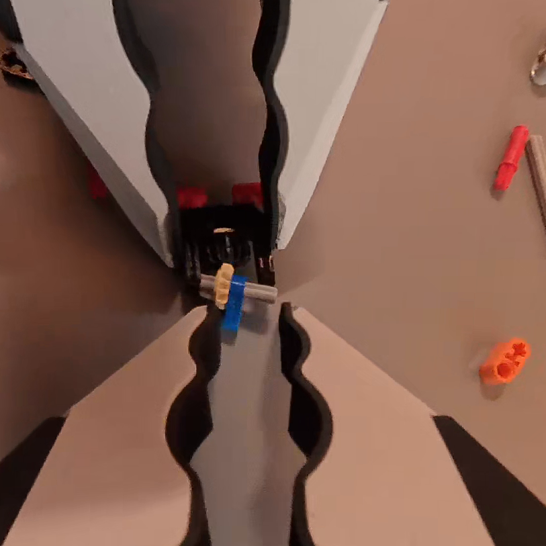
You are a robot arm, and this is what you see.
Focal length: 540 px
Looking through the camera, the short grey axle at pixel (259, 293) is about 0.152 m away.
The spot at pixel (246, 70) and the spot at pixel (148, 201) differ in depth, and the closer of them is the spot at pixel (148, 201).
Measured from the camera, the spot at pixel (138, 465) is 0.079 m away.
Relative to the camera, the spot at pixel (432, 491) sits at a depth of 0.076 m.
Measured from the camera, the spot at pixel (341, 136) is 0.185 m away.
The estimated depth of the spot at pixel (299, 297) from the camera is 0.166 m.
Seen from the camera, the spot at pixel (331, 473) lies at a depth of 0.079 m.
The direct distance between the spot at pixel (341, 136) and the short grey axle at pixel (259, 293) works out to 0.063 m.
